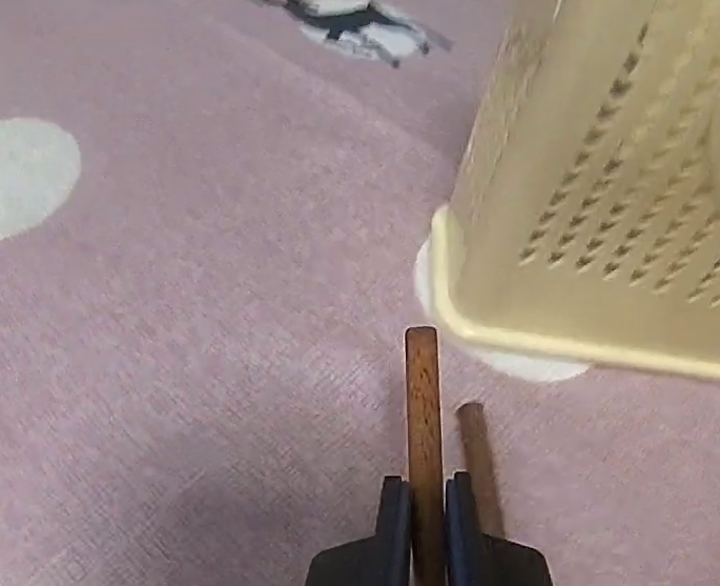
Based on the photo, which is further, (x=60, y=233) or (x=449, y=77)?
(x=449, y=77)

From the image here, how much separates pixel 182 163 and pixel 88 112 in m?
0.053

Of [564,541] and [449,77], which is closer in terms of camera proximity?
[564,541]

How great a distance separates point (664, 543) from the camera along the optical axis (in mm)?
160

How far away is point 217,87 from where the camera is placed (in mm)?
262

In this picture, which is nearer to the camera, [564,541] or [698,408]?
[564,541]

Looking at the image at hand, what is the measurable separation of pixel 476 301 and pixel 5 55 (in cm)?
24.5

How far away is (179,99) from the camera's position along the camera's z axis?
25.2cm

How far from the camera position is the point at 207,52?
28.0 cm

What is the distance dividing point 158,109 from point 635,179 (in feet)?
0.609

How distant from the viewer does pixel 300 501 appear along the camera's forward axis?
153mm

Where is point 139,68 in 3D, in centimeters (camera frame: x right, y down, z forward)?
(-9.9, -9.9, 26.3)

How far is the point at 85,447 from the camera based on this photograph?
0.151 meters

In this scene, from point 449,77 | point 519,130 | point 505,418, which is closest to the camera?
point 519,130

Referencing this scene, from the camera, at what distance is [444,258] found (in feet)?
0.692

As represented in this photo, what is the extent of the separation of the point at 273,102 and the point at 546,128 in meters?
0.151

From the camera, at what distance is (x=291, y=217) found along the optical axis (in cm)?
21.7

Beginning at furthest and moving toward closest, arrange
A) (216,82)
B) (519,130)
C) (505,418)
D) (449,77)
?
(449,77), (216,82), (505,418), (519,130)

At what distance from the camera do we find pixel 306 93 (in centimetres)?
27.0

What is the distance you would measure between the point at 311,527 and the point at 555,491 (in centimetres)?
6.8

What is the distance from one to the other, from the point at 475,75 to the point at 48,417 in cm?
25.1

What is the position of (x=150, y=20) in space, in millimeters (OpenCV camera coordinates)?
(-107, -137, 293)

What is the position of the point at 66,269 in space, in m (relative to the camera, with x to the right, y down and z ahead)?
(-0.092, -0.008, 0.186)
